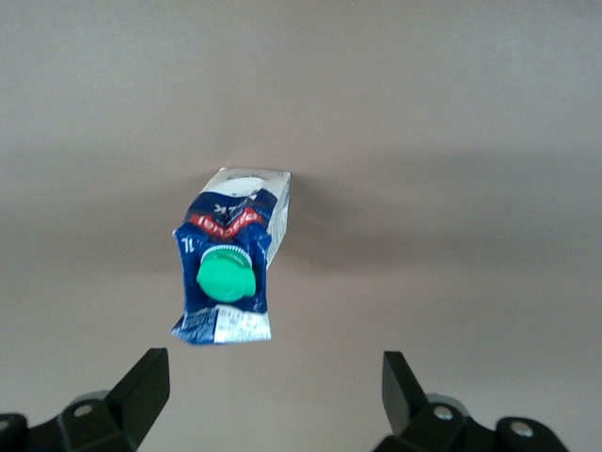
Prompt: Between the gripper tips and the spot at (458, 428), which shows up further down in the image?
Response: the spot at (458, 428)

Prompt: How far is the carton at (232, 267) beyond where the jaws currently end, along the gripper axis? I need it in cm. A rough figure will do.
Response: 5cm

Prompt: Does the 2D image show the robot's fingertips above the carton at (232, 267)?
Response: no

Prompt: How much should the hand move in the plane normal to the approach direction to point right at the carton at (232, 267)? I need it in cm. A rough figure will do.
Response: left: 3cm, up: 3cm

